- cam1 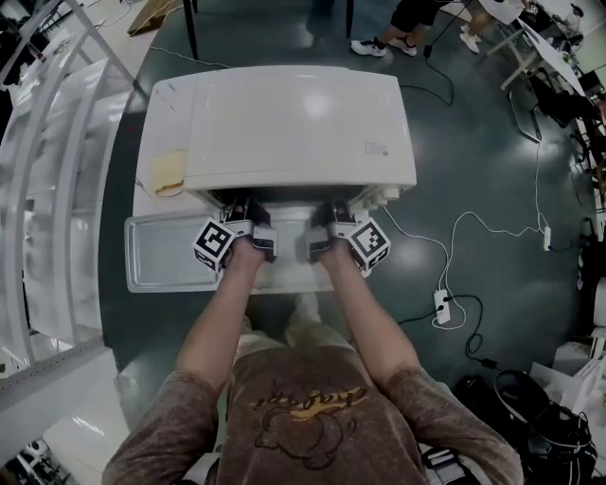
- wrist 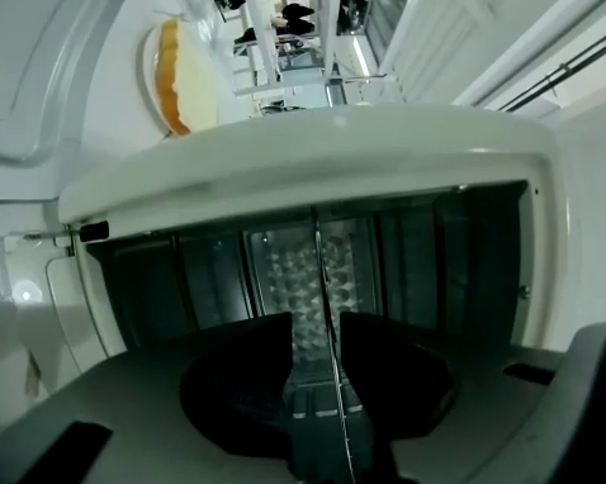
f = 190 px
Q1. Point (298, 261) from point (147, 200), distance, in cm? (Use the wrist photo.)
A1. 26

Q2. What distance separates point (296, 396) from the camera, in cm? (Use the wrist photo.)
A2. 29

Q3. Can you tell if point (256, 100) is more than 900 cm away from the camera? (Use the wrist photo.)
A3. no

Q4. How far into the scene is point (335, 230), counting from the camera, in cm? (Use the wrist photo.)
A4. 29

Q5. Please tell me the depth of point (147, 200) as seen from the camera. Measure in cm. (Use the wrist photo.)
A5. 5

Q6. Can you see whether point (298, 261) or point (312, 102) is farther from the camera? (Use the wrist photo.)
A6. point (312, 102)

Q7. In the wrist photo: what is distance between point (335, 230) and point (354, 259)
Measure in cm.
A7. 5

